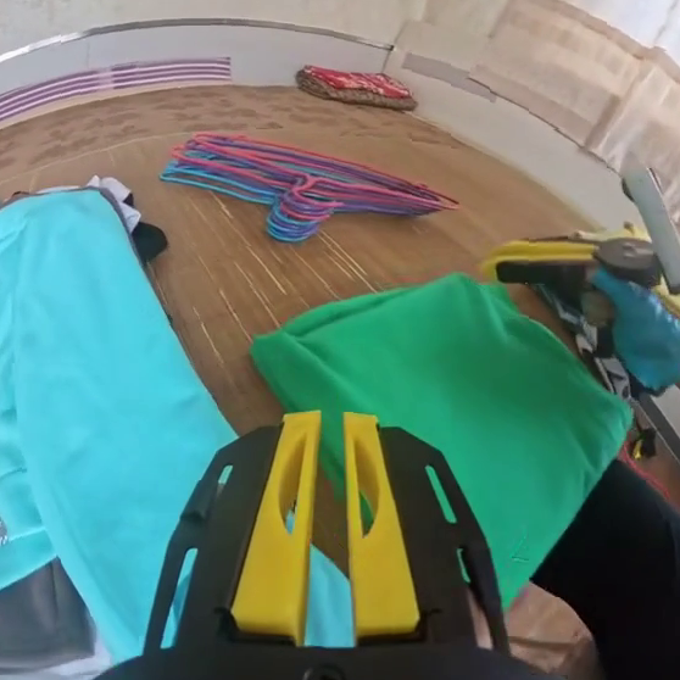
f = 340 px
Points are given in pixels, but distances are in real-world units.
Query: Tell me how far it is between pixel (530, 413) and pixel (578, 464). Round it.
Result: The distance is about 6 cm.
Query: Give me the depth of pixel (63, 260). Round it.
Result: I'd estimate 26 cm.
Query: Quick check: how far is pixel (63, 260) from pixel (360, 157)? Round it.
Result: Roughly 79 cm in a straight line.
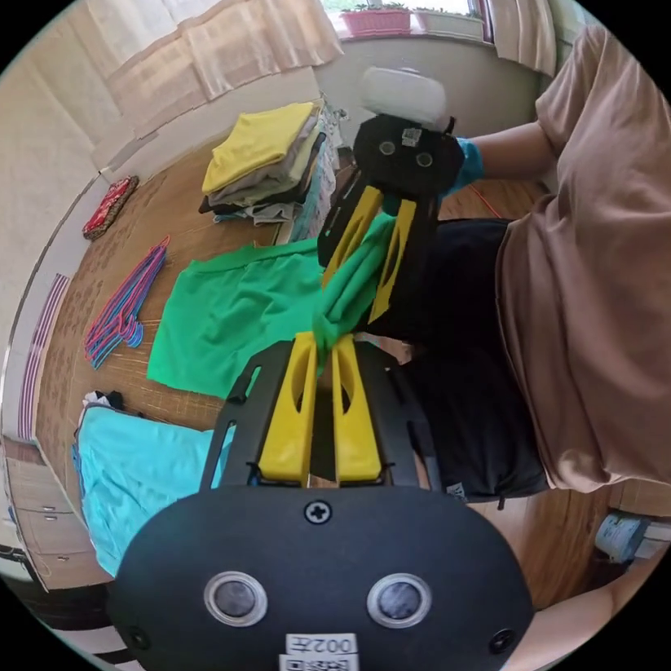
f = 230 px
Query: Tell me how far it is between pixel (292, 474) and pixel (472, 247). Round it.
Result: The distance is about 36 cm.
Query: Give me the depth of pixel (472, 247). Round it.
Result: I'd estimate 29 cm.
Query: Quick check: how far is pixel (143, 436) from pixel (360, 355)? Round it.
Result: Roughly 54 cm in a straight line.
